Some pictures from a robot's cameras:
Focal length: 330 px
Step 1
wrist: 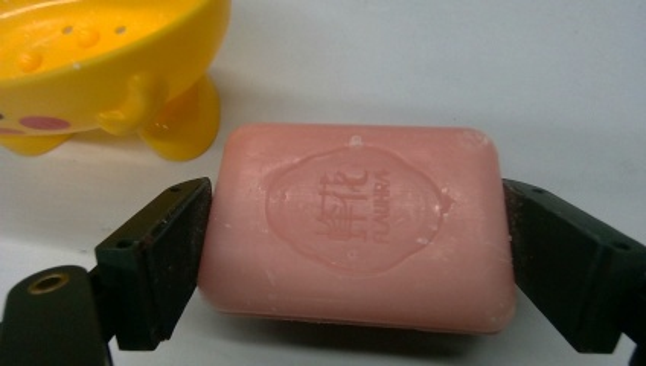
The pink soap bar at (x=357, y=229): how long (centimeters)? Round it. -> 7
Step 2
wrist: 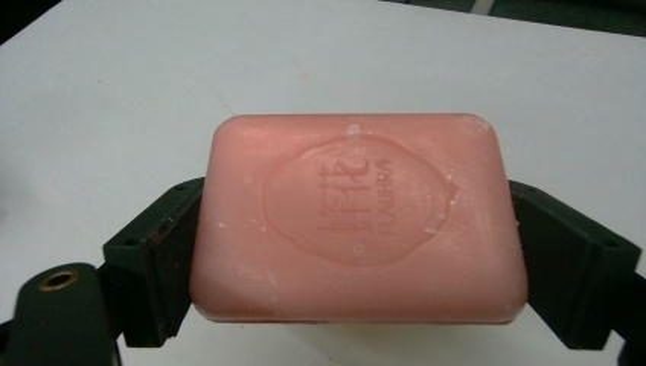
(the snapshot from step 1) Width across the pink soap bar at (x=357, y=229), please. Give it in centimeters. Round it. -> 5
